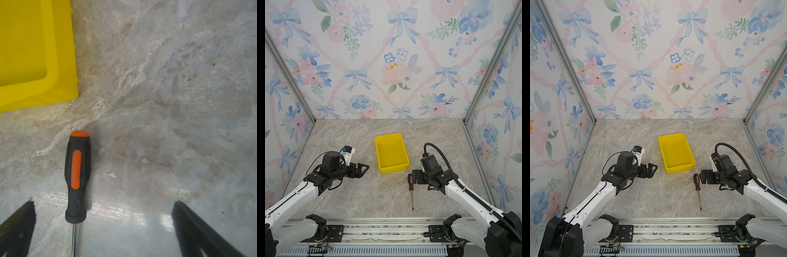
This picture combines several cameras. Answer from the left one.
Would lining up on the screwdriver located at 76,172 mean heading right?
Options: No | Yes

No

how do i move the hand so it points straight at the bin located at 59,62, left/right and up/down
Options: left by 39 millimetres; down by 75 millimetres | left by 39 millimetres; up by 75 millimetres | right by 39 millimetres; down by 75 millimetres | right by 39 millimetres; up by 75 millimetres

left by 39 millimetres; up by 75 millimetres

What's the approach distance from the fingertips to the screwdriver located at 76,172?
Options: 62 millimetres | 17 millimetres | 9 millimetres | 33 millimetres

62 millimetres

